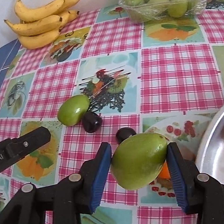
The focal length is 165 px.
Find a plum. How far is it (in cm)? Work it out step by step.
Location: (92, 121)
Edges: (82, 117), (100, 128)
Size in pixels = √((100 - 82)² + (128 - 117)²) = 21 px
Real size ≈ 3.0 cm
Depth = focal length · real size / size in pixels = 165 · 3.0 / 21 = 23.6 cm
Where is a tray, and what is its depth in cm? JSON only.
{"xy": [222, 142], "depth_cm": 18.3}
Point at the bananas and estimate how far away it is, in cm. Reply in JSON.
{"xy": [39, 24], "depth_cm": 33.7}
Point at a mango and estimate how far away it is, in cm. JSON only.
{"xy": [139, 165], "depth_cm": 11.3}
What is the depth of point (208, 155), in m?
0.17
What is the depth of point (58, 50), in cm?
35.3
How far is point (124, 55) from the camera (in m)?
0.29
